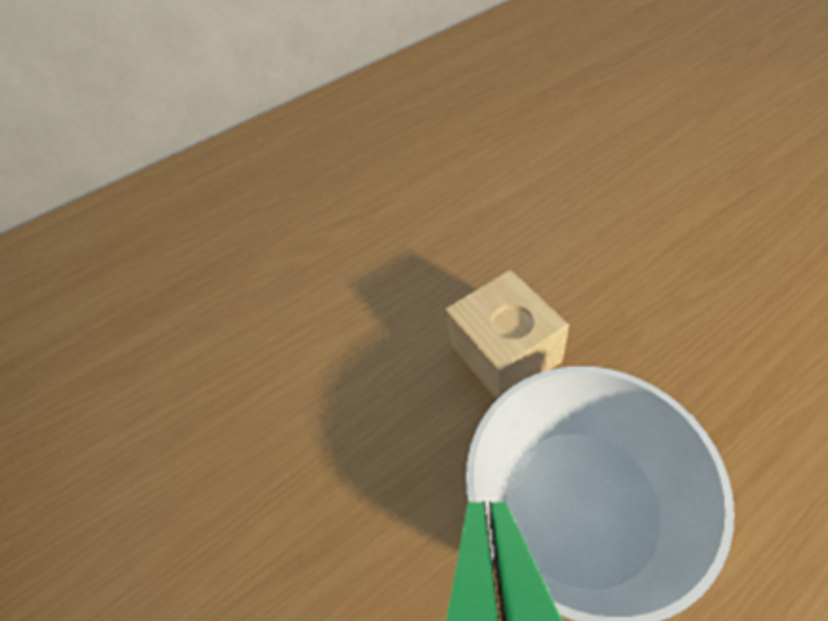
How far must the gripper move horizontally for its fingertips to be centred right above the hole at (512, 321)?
17.0 cm.
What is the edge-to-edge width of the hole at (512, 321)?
3.1 cm.
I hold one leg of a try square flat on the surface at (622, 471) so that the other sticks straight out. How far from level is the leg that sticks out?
90 degrees.
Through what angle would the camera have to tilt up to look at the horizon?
52 degrees.
